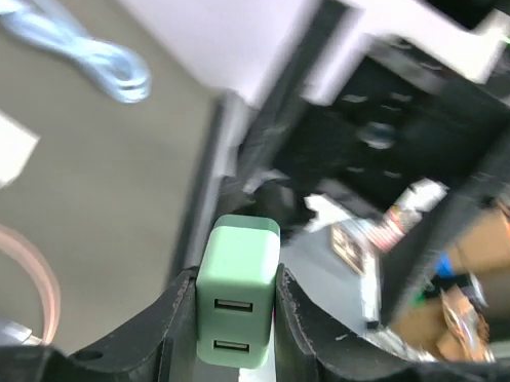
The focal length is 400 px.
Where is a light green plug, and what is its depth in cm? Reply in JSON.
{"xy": [237, 274], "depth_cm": 12.6}
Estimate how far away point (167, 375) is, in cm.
7.6
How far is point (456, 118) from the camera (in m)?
0.207
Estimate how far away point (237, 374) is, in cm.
54.7
